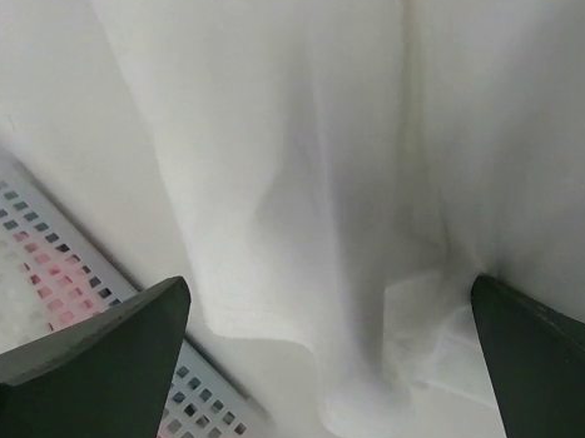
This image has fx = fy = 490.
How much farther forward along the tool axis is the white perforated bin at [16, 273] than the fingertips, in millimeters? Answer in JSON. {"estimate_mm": 85}
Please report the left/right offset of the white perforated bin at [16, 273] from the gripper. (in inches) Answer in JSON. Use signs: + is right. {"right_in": -7.5}
